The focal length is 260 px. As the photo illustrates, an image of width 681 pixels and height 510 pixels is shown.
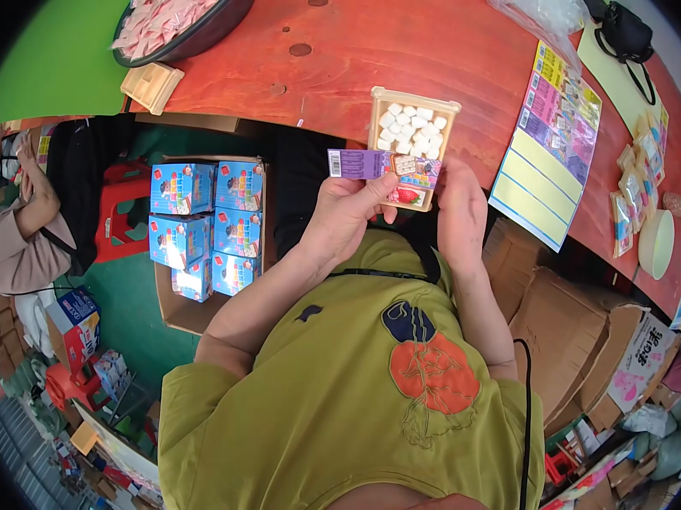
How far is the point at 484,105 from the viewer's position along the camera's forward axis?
27.9 centimetres

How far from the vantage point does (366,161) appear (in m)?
0.253

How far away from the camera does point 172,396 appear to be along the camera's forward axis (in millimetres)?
187

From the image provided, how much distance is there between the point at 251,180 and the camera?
2.322ft

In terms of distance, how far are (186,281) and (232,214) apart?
31.7cm

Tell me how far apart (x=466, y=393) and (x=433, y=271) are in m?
0.190

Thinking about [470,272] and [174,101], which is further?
[174,101]

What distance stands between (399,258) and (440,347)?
148mm

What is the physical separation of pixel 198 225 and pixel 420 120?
2.251ft

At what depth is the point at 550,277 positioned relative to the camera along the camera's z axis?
0.598 meters

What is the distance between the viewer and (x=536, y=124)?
27.2 centimetres

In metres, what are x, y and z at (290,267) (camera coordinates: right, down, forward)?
(-0.056, 0.014, 0.287)

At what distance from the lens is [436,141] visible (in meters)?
0.220

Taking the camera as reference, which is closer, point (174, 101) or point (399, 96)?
point (399, 96)

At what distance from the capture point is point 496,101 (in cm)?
27.4

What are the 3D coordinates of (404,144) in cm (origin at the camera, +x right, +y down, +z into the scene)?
(6.0, -10.6, 23.0)

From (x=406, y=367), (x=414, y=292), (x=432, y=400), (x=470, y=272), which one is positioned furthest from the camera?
(x=414, y=292)

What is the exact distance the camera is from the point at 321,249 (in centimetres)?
27.7

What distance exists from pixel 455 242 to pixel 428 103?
14.4 centimetres

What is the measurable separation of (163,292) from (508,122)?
1063mm

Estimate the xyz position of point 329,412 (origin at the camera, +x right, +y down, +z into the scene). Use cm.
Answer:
(-0.9, 11.8, 17.1)

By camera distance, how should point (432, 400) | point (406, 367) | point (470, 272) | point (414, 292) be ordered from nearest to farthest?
point (432, 400) → point (406, 367) → point (470, 272) → point (414, 292)
